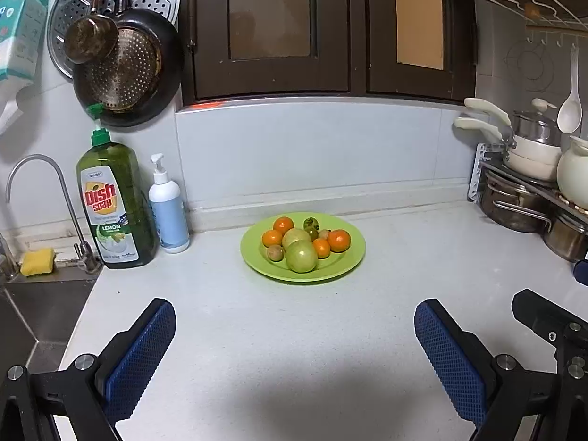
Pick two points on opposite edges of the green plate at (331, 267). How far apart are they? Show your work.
True size ~ 22.0 cm
Opposite edges: (240, 247), (365, 247)
Size in pixels = 365 - 240 = 125 px
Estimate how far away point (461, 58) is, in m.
0.61
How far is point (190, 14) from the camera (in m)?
0.45
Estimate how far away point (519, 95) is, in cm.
55.1
